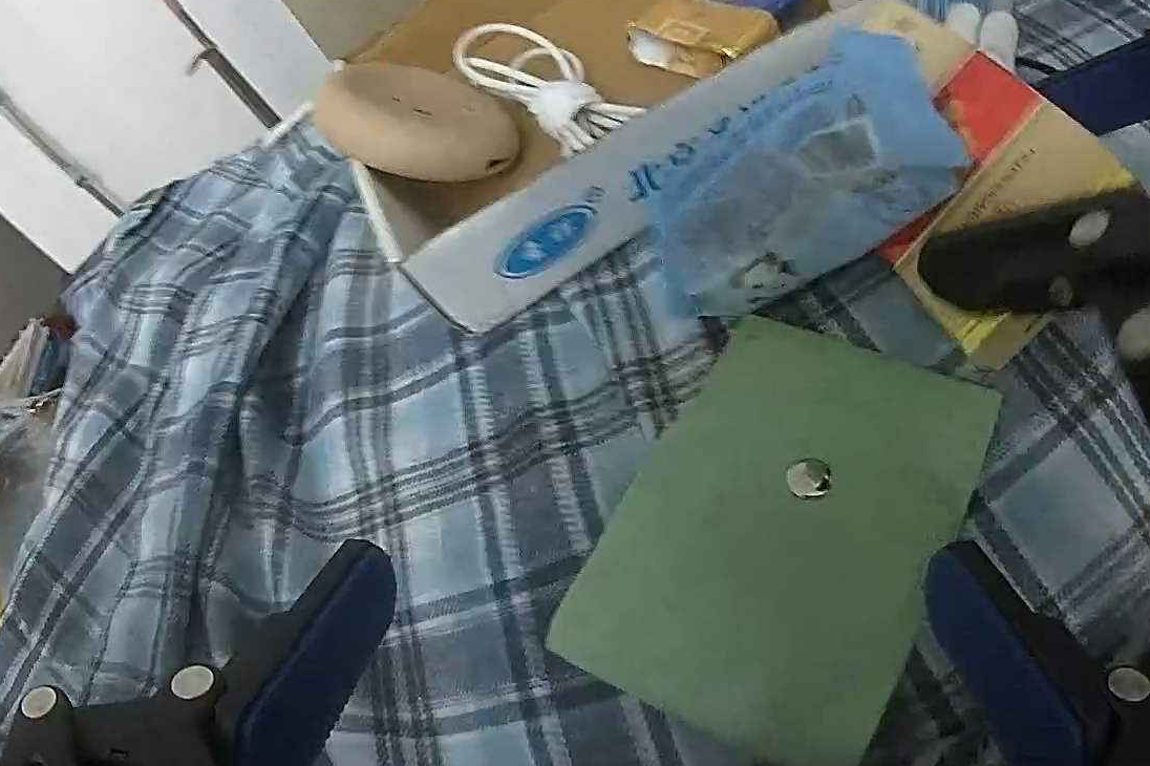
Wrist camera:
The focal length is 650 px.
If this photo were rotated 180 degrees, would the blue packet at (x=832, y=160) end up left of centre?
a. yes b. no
a

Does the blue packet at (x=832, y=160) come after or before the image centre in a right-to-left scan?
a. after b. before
b

